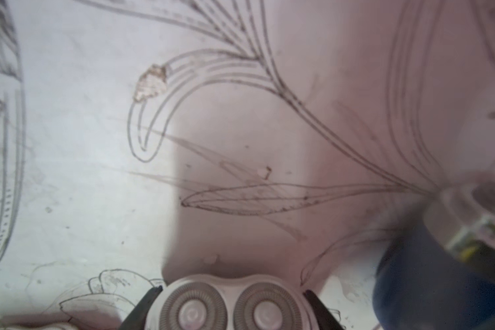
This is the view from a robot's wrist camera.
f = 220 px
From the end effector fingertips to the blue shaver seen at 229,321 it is 1.3 in.
